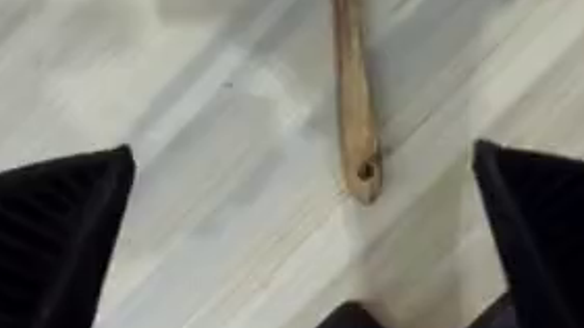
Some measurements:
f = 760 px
camera range to the spot at pixel (298,150):
17.2 inches
depth of the spot at pixel (476,38):
16.8 inches
the spot at pixel (393,293) or the spot at pixel (42,17) nearer camera:
the spot at pixel (42,17)
farther from camera (the spot at pixel (107,65) vs the spot at pixel (458,299)):
the spot at pixel (458,299)
sensor-to-spot at pixel (418,304) distance:
18.7 inches
direct distance the spot at pixel (393,293)–the spot at pixel (458,299):
1.6 inches
distance from the spot at pixel (476,38) to the spot at pixel (298,150):
4.7 inches
